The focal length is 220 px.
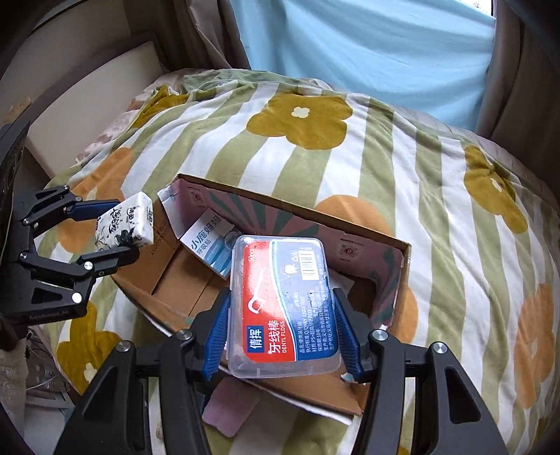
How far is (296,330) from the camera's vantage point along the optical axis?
0.091 meters

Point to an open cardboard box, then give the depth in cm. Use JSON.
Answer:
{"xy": [403, 266], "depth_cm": 18.4}

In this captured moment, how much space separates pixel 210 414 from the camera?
18.9 cm

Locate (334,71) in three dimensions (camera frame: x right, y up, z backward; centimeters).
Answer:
(23.2, 72.0, -69.1)

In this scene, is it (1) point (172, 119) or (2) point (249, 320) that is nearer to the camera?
(2) point (249, 320)

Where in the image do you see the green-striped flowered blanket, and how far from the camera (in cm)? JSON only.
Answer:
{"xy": [438, 175], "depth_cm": 37.6}

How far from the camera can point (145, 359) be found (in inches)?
2.39

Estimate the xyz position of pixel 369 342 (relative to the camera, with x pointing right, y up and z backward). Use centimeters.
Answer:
(3.4, -4.0, -7.1)

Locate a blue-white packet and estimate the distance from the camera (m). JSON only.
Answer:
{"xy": [210, 249], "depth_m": 0.285}

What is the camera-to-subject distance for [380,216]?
1.034ft

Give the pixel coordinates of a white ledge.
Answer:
(88, 95)

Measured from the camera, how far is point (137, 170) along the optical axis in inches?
14.92

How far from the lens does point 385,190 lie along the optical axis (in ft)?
1.140

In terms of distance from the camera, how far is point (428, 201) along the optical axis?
34.9 cm

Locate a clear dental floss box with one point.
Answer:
(284, 305)

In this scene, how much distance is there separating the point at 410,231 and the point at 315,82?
56.2 cm

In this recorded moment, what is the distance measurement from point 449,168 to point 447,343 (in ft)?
1.316

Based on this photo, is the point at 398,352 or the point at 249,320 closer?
the point at 398,352

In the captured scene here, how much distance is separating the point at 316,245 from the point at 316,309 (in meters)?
0.037

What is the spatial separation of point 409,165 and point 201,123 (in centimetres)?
49.3

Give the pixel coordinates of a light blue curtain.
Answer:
(368,46)

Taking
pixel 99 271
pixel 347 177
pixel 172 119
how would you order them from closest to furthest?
pixel 99 271, pixel 347 177, pixel 172 119

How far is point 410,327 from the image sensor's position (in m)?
0.228
